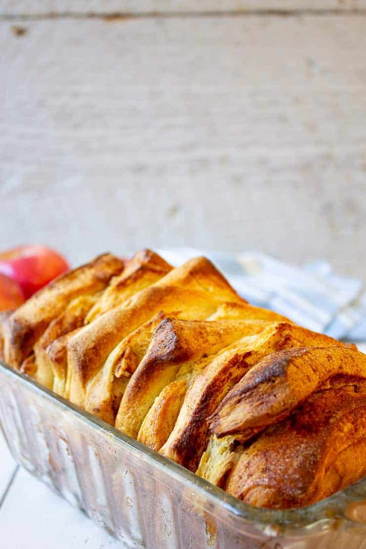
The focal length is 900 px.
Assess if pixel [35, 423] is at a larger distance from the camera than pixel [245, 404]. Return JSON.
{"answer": true}
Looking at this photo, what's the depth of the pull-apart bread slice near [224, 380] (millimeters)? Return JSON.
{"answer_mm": 421}
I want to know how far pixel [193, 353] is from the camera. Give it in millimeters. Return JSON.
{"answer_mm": 441}
